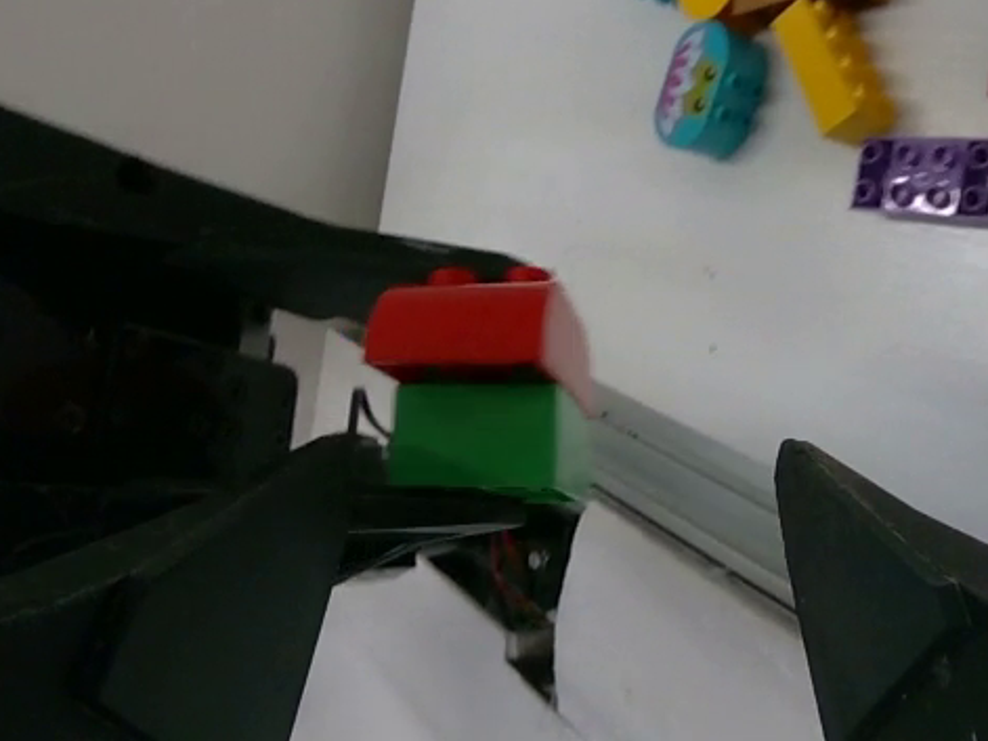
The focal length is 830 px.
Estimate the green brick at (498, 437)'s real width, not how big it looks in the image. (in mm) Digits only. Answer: 19
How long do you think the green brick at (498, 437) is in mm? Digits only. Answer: 39
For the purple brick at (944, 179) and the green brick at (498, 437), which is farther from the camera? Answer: purple brick
